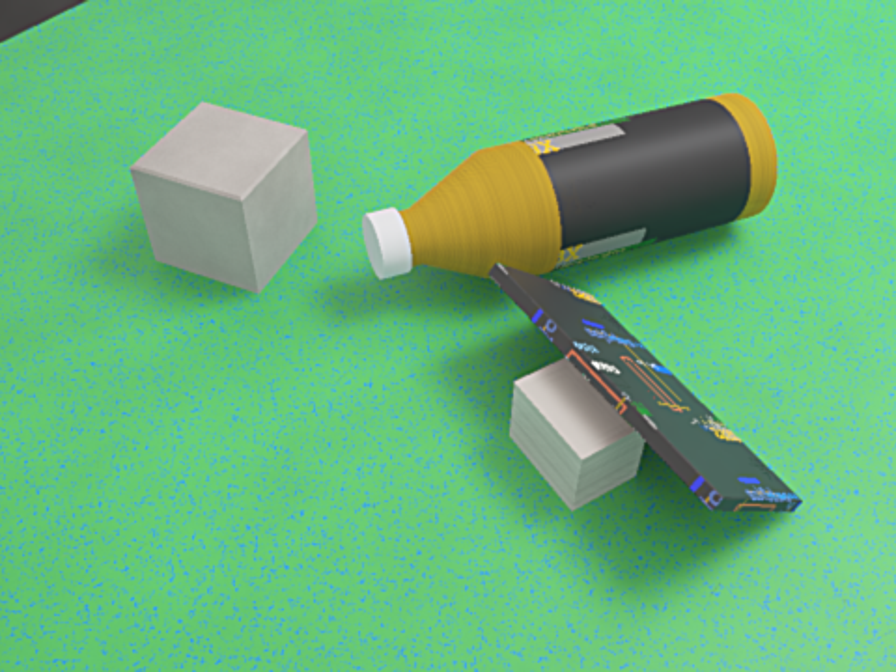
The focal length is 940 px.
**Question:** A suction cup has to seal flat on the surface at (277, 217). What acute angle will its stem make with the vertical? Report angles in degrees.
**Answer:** around 90°

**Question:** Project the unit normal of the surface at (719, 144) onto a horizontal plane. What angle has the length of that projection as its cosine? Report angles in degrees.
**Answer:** around 56°

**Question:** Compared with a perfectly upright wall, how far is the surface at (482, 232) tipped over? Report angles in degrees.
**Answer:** around 26°

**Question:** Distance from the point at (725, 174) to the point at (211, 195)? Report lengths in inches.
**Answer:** around 9 inches

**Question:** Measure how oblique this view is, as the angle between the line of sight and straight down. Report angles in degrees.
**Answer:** around 43°

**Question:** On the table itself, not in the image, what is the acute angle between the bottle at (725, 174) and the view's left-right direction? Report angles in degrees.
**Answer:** around 22°

